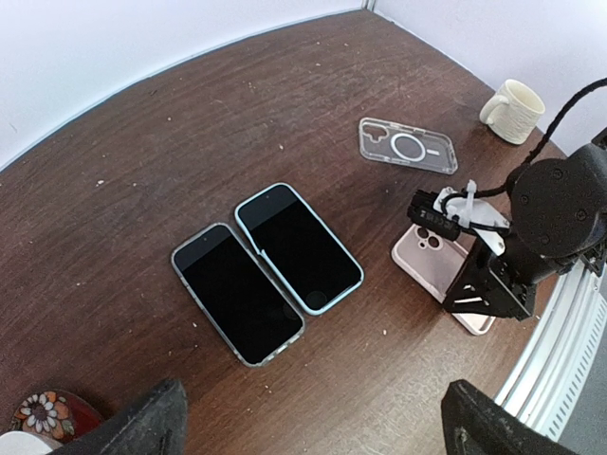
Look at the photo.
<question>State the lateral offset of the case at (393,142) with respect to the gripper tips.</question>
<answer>right: 114 millimeters</answer>
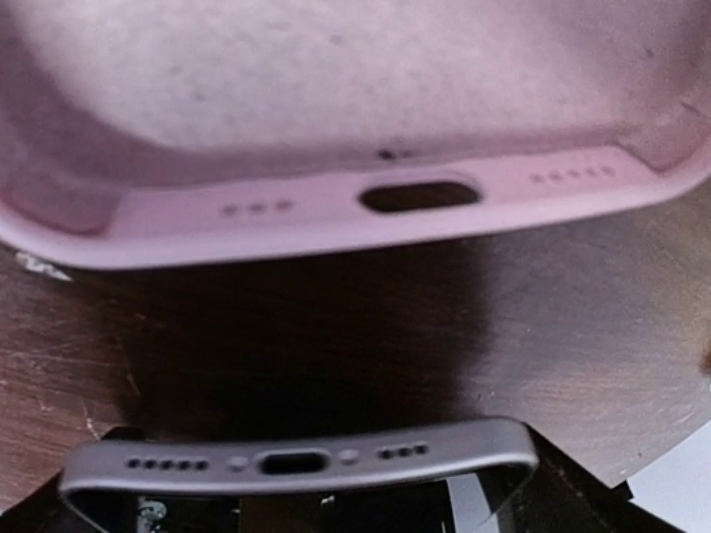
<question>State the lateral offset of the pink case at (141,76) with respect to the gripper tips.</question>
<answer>left: 19 millimeters</answer>
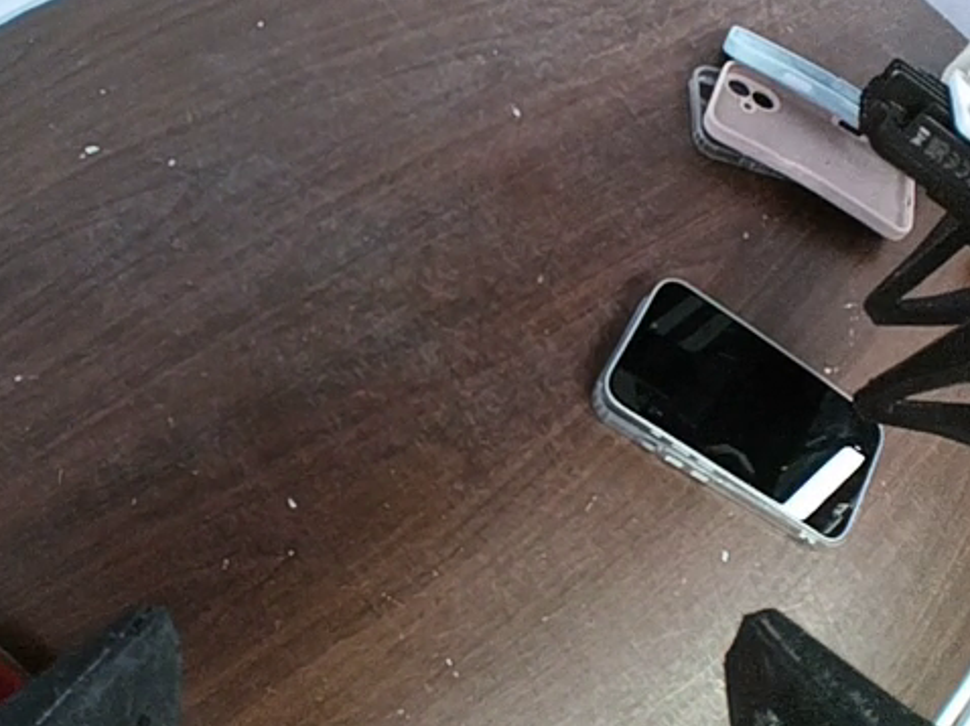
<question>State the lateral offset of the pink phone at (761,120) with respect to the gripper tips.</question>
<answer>right: 193 millimeters</answer>
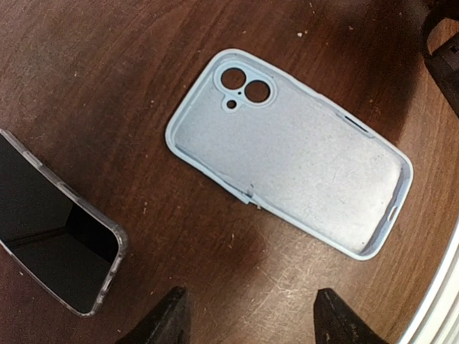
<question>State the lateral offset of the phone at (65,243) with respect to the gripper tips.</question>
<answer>left: 122 millimeters</answer>
